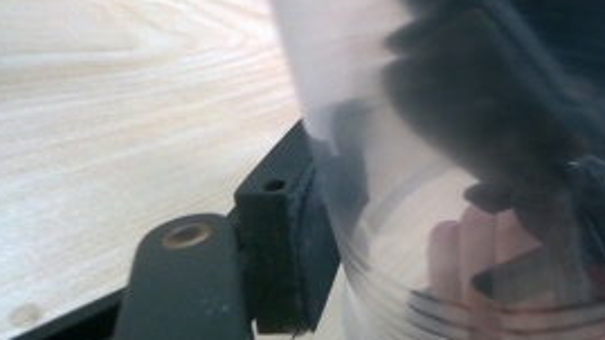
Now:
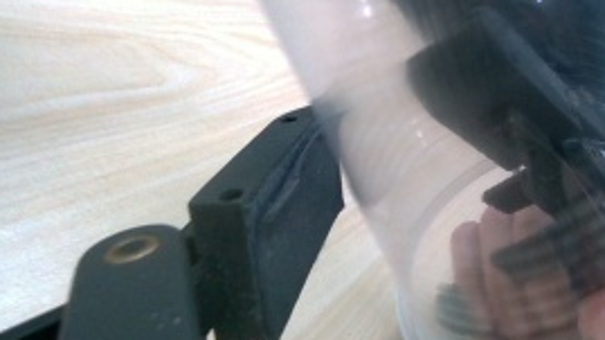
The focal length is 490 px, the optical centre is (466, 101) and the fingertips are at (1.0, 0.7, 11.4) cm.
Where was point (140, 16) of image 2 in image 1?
out of view
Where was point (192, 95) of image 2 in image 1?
[166, 63]
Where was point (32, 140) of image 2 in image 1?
out of view
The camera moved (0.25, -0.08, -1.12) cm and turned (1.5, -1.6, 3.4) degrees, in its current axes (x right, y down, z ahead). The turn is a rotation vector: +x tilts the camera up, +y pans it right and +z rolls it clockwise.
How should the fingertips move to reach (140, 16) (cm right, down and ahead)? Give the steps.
In image 1: out of view, so can't triangulate
Depth by eye ~ 23.6 cm
Right of the camera ~ -15.9 cm
Down from the camera ~ -4.1 cm
From the fingertips = (right, down, depth) - fingertips = (-15.9, -4.1, 23.6) - (1.0, 0.7, 11.4) = (-16.9, -4.8, 12.2) cm
If I closed now, would that point be between the fingertips? no
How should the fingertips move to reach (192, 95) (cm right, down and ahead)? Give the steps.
In image 1: (166, 63)
Lens distortion: small
Corrected for the turn = (166, 63) rotated by (-1.5, 1.6, -3.4) degrees = (184, 94)
Parallax in x = 184 - 192 = -8 px, too small to triangulate
Depth by eye ~ 22.9 cm
Right of the camera = (x - centre x) * depth / focal length = (192 - 466) * 22.9 / 490 = -12.8 cm
Down from the camera = (y - centre y) * depth / focal length = (95 - 101) * 22.9 / 490 = -0.3 cm
From the fingertips = (right, down, depth) - fingertips = (-12.8, -0.3, 22.9) - (1.0, 0.7, 11.4) = (-13.8, -1.0, 11.5) cm
If I closed now, would that point be between the fingertips? no
